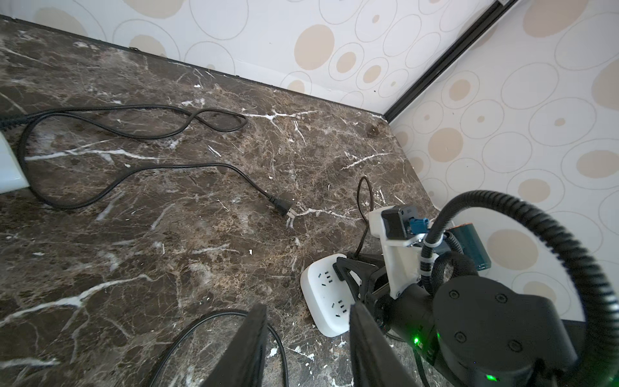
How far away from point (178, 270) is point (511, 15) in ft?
3.062

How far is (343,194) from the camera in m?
0.487

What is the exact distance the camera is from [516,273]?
58.7 cm

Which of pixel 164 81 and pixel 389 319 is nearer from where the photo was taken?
pixel 389 319

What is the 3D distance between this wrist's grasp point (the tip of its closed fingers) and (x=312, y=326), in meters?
0.259

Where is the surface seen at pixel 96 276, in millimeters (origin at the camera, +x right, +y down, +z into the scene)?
(-221, 82, 227)

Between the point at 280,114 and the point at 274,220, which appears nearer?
the point at 274,220

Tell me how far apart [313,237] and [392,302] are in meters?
0.177

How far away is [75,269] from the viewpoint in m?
0.221

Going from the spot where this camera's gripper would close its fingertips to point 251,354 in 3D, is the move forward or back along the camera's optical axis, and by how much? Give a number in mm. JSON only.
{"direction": "back", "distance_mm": 26}

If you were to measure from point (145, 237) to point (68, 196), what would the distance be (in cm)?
8.9

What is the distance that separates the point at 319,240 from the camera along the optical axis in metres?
0.395

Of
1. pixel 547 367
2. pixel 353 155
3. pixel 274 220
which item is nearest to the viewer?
pixel 547 367

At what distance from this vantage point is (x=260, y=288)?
1.000ft

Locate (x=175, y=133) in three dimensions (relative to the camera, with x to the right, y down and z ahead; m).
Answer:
(-0.200, -0.085, 0.329)

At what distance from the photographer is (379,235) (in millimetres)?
246

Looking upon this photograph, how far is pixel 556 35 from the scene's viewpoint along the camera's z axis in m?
0.514

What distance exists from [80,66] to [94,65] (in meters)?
0.016

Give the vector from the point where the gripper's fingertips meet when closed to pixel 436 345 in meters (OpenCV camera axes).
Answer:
(0.122, 0.084, 0.109)

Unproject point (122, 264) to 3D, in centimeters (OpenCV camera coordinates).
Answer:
(-20.6, 7.5, 24.2)

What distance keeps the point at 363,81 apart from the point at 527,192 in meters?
0.526

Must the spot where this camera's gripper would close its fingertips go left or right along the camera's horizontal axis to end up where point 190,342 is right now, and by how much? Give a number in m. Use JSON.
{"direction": "left", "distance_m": 0.130}

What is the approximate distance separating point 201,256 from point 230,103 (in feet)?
0.952

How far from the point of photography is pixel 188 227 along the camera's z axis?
294mm

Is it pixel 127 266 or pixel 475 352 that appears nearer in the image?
pixel 475 352

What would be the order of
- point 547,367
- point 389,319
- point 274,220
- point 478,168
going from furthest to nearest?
point 478,168 → point 274,220 → point 389,319 → point 547,367

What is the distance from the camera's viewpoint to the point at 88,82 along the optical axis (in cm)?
31.4
